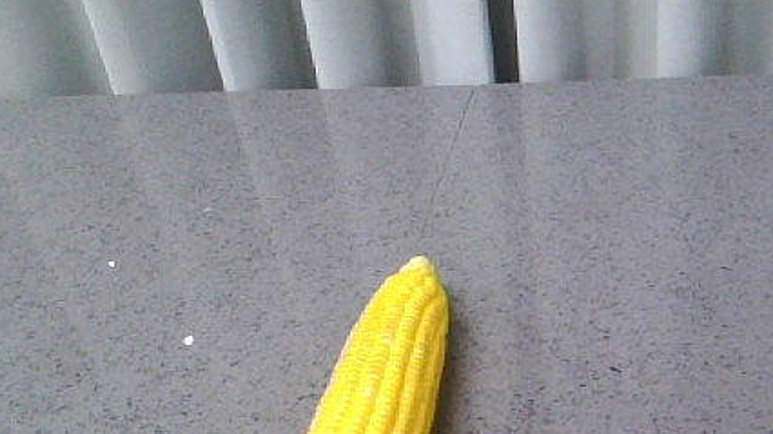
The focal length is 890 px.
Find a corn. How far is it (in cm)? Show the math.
Location: (376, 405)
Edge pixels: (328, 386), (434, 422)
Apparent size = √((434 - 328)² + (422 - 386)²) = 112 px
True size ≈ 4.9 cm
Depth = focal length × true size / apparent size = 890 × 4.9 / 112 = 38.9 cm
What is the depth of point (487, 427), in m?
0.416
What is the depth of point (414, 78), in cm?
79.9
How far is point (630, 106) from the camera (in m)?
0.693
